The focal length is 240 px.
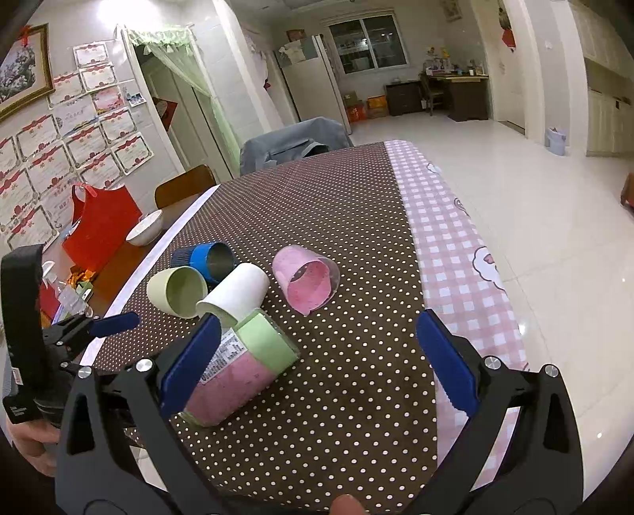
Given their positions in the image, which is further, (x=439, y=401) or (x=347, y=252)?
(x=347, y=252)

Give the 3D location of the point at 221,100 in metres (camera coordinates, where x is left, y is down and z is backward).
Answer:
(0.967, -1.436, -1.992)

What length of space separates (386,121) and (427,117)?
71.6 cm

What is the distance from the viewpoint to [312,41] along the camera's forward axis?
2670 millimetres

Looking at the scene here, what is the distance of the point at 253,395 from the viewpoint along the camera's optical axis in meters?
0.192

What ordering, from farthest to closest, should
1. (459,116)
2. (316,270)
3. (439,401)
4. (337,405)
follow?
(459,116) > (316,270) > (337,405) > (439,401)

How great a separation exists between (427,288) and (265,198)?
45.6 cm

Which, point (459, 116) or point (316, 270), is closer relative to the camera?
point (316, 270)

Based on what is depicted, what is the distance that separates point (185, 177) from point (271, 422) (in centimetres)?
117.8

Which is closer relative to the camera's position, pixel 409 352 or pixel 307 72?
pixel 409 352

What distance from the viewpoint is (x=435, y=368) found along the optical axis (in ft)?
0.282

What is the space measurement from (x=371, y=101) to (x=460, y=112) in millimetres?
1797

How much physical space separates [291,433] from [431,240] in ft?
0.942

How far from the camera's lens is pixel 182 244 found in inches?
21.85

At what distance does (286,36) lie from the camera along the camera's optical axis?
2859 mm

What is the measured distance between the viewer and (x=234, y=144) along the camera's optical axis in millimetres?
2237

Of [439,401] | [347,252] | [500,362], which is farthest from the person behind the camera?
[347,252]

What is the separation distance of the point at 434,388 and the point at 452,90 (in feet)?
12.691

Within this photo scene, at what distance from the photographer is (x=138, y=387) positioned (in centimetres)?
5.1

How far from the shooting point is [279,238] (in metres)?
0.430

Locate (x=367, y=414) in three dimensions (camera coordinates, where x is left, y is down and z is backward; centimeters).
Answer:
(-4.2, 14.6, -16.9)

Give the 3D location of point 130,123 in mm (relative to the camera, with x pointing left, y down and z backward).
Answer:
(1173, -759, -1050)

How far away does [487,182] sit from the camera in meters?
1.571
